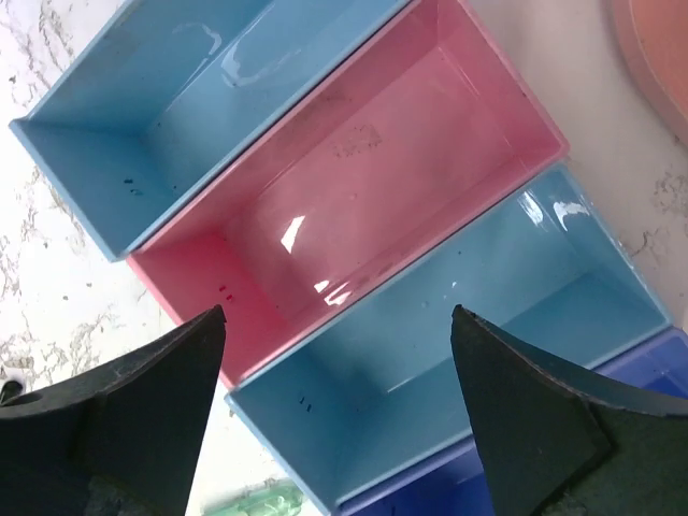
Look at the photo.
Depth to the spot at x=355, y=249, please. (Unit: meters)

Approximately 0.239 meters

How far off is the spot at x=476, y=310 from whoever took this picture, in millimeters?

Approximately 234 millimeters

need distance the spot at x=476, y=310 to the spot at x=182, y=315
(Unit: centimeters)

Approximately 15.4 centimeters

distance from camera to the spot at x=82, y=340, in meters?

Approximately 0.290 meters

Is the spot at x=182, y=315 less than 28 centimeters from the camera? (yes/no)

Yes

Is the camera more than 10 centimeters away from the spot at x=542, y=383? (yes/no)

No

